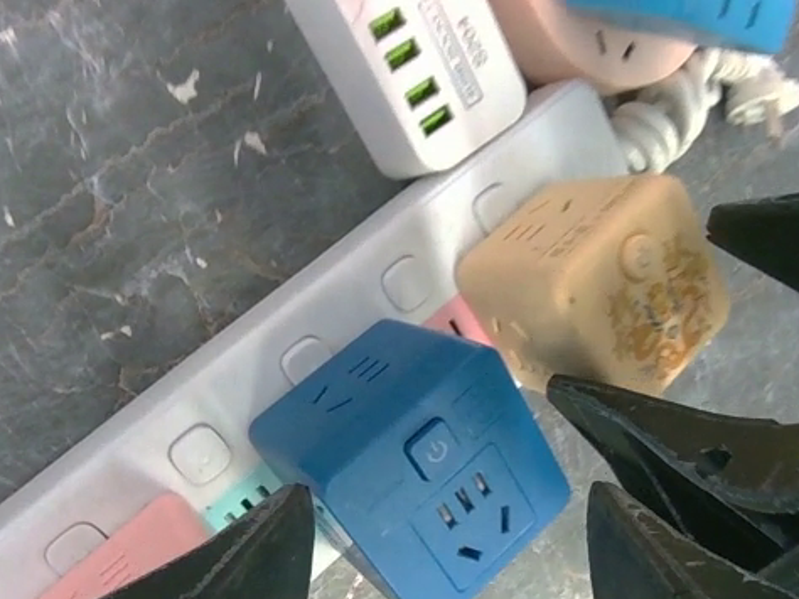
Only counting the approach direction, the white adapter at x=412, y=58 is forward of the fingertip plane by 14.6 centimeters.
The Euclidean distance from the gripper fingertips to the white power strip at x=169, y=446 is 10.1 centimeters.
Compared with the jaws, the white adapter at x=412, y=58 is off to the left.
